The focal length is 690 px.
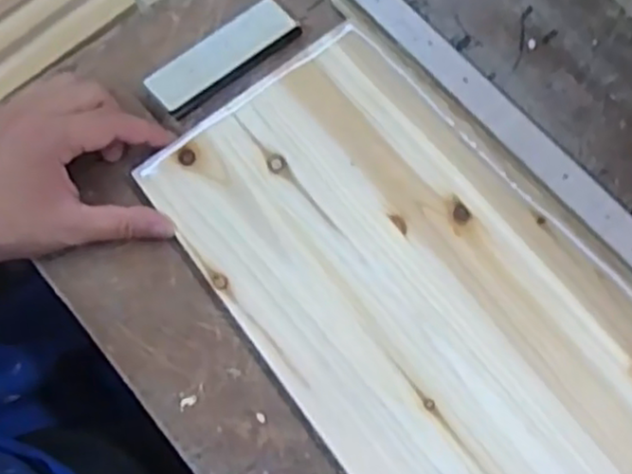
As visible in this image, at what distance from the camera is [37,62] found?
532 mm

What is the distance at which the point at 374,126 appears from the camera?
1.599 ft

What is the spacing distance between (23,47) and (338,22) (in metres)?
0.229

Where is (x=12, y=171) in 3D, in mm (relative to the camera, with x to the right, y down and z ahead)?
(-185, -39, 452)

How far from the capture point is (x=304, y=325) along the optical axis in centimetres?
45.3

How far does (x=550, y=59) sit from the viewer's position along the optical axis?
511mm

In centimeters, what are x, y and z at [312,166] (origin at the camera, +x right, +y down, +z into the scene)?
(-0.1, -4.8, 48.4)

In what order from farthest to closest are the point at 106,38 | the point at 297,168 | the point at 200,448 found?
the point at 106,38 > the point at 297,168 > the point at 200,448

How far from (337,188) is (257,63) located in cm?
10.9

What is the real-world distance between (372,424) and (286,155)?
19.2cm

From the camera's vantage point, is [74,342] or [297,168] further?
[74,342]

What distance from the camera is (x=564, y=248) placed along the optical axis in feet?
1.487

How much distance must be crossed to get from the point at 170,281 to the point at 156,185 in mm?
66

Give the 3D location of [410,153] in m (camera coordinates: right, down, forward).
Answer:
(0.068, -0.058, 0.481)

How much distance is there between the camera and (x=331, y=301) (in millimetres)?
455

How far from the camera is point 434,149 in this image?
0.480 meters

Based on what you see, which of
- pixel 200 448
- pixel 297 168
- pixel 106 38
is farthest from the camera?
pixel 106 38

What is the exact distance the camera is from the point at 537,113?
492 millimetres

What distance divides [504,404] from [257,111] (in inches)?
10.36

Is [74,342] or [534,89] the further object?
[74,342]

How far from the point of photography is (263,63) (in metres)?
0.505

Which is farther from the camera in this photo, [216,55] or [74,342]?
[74,342]

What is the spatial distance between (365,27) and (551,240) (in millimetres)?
205
